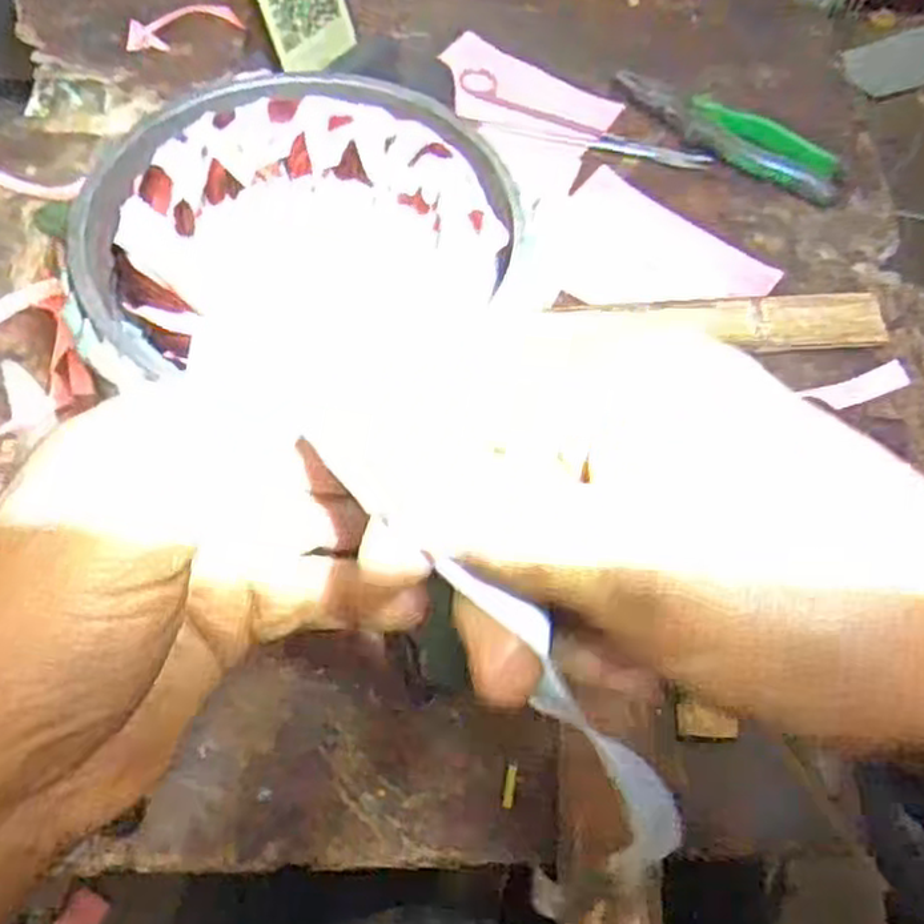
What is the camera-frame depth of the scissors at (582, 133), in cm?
71.3
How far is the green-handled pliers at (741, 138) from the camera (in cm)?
70.6
